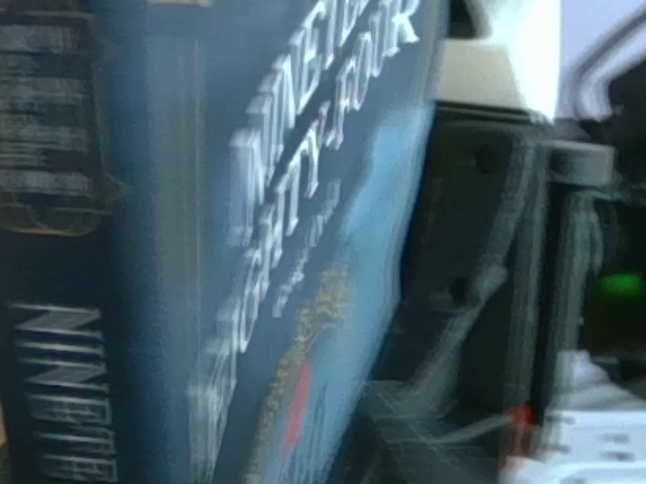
distance camera to the surface at (140, 379): 8 centimetres.
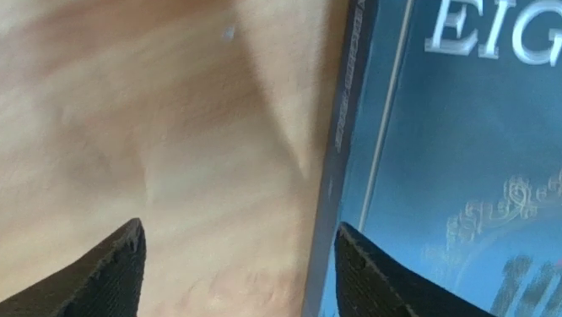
distance camera to the surface at (457, 266): 17 centimetres.
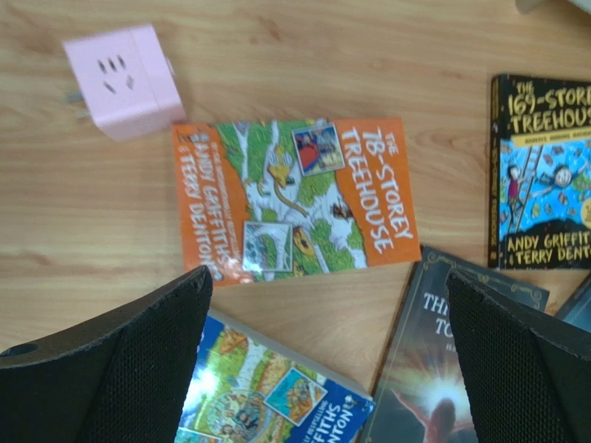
distance camera to the surface at (476, 195): 39 centimetres.
